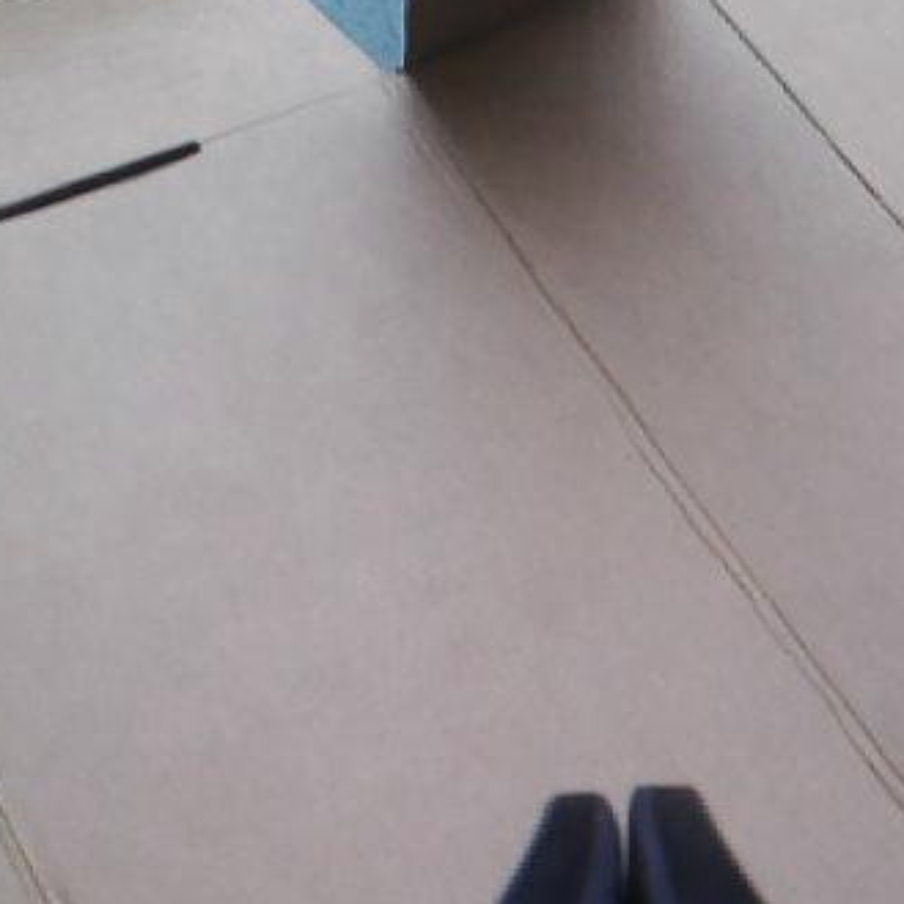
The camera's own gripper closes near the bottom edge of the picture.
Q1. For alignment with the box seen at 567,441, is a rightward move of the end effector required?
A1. no

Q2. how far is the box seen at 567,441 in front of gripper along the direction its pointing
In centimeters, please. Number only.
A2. 24.8

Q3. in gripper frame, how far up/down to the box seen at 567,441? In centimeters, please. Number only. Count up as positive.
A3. -3.3

